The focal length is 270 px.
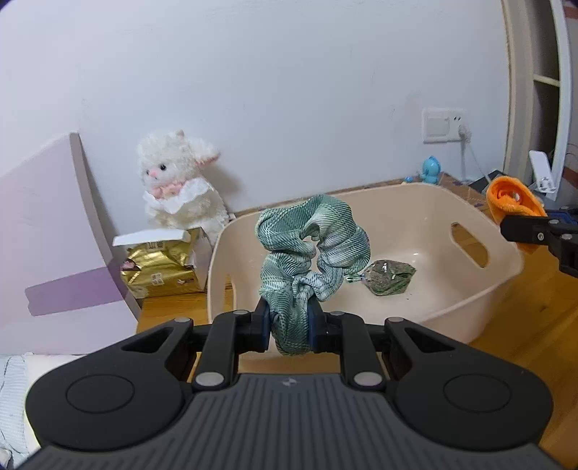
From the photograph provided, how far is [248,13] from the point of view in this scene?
1.282ft

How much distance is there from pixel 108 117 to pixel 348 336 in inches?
23.70

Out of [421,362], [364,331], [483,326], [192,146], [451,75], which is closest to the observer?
[421,362]

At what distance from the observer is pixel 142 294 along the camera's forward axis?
1.308 ft

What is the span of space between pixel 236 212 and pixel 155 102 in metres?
0.31

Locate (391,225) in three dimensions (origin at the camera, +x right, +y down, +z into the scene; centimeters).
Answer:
(14.6, -1.5, 37.6)

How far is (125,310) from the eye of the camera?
1.784 ft

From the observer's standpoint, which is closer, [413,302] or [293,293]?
[293,293]

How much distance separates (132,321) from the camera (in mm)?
562

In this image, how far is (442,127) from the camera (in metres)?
0.60

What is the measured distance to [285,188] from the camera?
0.61m

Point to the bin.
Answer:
(505,275)

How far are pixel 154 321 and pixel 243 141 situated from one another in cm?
38.8

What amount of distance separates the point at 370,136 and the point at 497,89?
50.9cm

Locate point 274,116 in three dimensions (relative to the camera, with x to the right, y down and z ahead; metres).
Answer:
(-0.034, -0.248, 0.522)

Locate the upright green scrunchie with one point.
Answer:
(312,250)

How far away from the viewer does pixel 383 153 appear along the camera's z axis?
615 mm

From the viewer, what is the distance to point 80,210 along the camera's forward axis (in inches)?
17.31

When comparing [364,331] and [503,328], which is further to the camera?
[503,328]
